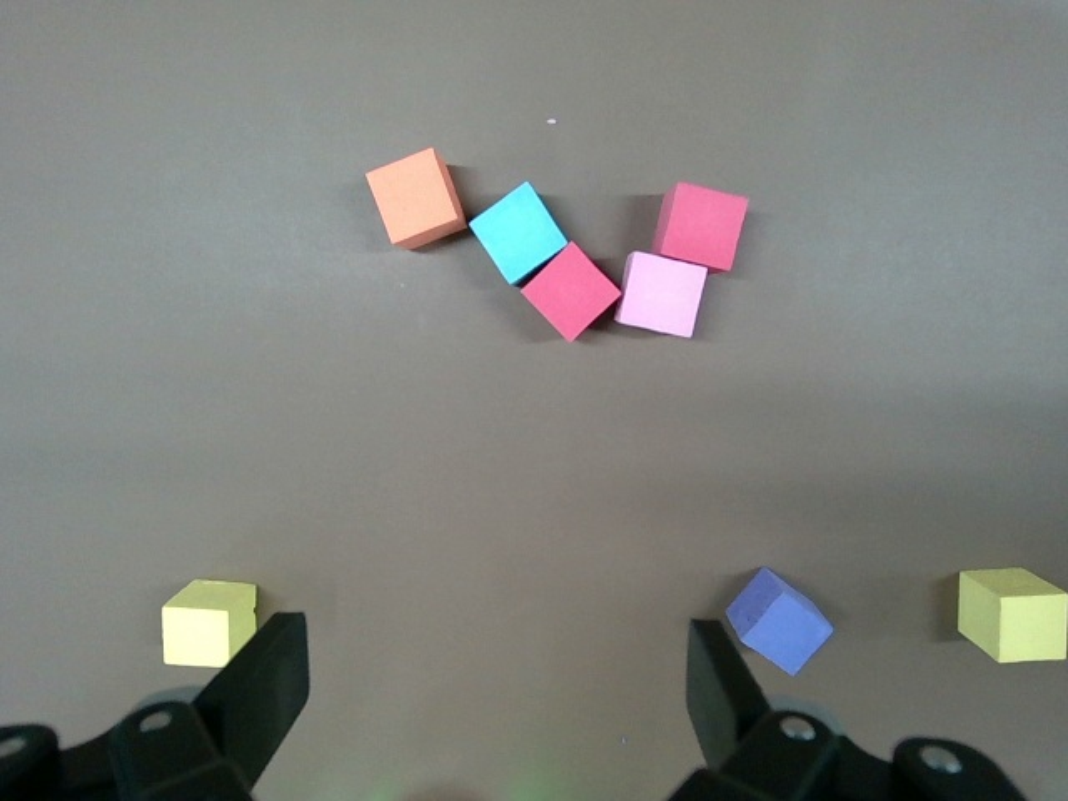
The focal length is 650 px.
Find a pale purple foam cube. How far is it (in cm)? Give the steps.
Pixel: (661, 287)
Edge pixels: (622, 285), (698, 304)
Size in pixels = √((698 − 622)² + (304 − 285)²) = 78 px
True size ≈ 6.5 cm
Distance from the camera = focal length × true size ÷ size in pixels = 650 × 6.5 ÷ 78 = 54.2 cm
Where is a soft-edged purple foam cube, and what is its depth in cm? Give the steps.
Pixel: (776, 621)
Edge pixels: (755, 650), (802, 594)
Size in pixels = √((802 − 755)² + (650 − 594)²) = 73 px
True size ≈ 6.7 cm
Distance from the camera = focal length × true size ÷ size in pixels = 650 × 6.7 ÷ 73 = 59.7 cm
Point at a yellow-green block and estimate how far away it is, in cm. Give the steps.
Pixel: (1010, 613)
Edge pixels: (1012, 568), (1012, 661)
Size in pixels = 661 − 568 = 93 px
True size ≈ 8.6 cm
Distance from the camera = focal length × true size ÷ size in pixels = 650 × 8.6 ÷ 93 = 60.1 cm
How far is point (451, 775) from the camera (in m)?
0.681
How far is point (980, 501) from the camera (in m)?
0.617
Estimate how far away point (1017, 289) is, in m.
0.584
